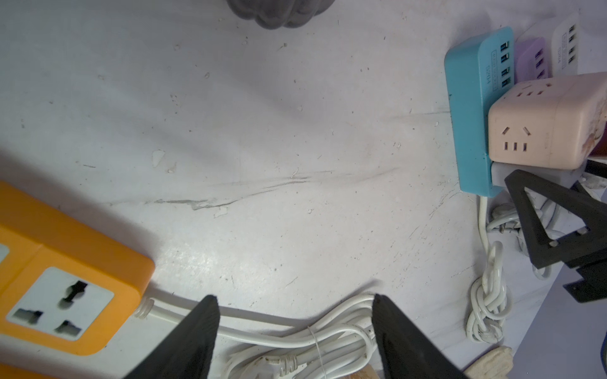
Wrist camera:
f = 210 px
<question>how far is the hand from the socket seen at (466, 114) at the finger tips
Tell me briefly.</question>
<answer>About 24.2 centimetres straight-line.</answer>
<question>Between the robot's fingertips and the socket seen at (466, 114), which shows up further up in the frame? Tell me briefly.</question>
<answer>In the frame, the socket seen at (466, 114) appears further up.</answer>
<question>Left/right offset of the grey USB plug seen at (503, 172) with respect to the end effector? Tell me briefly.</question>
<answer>21.1 centimetres to the right, approximately.</answer>
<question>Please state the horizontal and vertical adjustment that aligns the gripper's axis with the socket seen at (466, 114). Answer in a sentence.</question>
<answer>Move the gripper 17.1 centimetres to the right and 5.2 centimetres up.</answer>
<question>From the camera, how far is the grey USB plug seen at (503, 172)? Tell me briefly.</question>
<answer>22.0 centimetres from the camera.</answer>
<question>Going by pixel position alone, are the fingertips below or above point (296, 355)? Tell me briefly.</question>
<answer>The fingertips appear above point (296, 355) in the picture.</answer>
